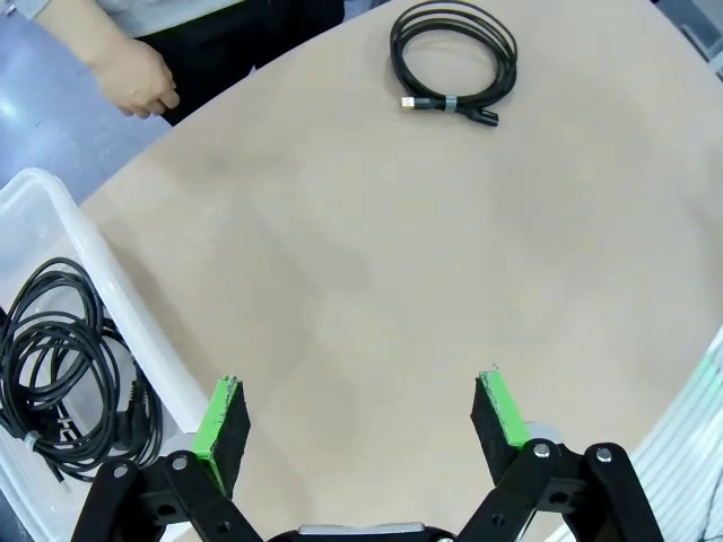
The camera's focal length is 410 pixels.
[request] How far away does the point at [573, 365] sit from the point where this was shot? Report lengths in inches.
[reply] 14.5 inches
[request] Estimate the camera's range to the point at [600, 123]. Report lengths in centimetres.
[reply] 41.8 centimetres
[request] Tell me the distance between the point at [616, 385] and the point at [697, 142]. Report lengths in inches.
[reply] 15.1 inches
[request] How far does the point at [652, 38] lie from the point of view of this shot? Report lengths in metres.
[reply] 0.458 metres
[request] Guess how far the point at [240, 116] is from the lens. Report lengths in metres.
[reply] 0.402 metres
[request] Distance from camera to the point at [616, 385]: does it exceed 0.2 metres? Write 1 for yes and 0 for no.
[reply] 1
